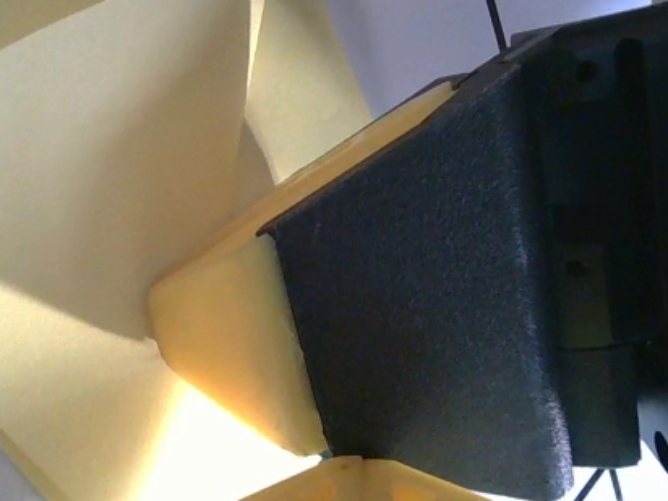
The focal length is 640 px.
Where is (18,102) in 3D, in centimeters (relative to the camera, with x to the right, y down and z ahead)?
(-4.9, -2.3, 9.9)

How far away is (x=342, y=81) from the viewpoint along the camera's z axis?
0.461 ft

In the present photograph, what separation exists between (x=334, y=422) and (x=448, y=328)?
2.1 centimetres

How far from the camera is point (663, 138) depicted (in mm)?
78

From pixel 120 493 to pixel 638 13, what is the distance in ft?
0.35

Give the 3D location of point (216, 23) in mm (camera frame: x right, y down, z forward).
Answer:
(-22, -43, 121)

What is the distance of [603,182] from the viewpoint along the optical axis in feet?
0.27

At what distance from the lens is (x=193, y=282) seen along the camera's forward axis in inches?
3.76

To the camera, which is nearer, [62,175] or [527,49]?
[527,49]

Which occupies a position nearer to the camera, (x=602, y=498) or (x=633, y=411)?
(x=633, y=411)

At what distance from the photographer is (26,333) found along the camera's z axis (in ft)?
0.33

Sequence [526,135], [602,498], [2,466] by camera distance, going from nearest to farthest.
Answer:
[526,135] < [2,466] < [602,498]

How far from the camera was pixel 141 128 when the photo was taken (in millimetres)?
112

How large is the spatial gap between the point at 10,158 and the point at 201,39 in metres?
0.04

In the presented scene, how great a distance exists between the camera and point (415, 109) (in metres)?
0.10

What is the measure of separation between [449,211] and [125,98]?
63 mm

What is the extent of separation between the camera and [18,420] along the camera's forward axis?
100 millimetres

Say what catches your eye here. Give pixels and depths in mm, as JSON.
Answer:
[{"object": "paper", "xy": [41, 140], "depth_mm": 102}]
